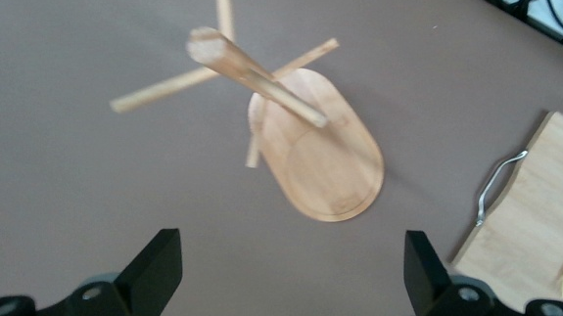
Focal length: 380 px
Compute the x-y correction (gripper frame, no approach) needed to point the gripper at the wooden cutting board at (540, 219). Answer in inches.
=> Shift 11.4 in to the right and 4.1 in down.
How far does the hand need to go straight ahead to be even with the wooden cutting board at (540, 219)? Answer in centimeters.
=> Approximately 29.9 cm.
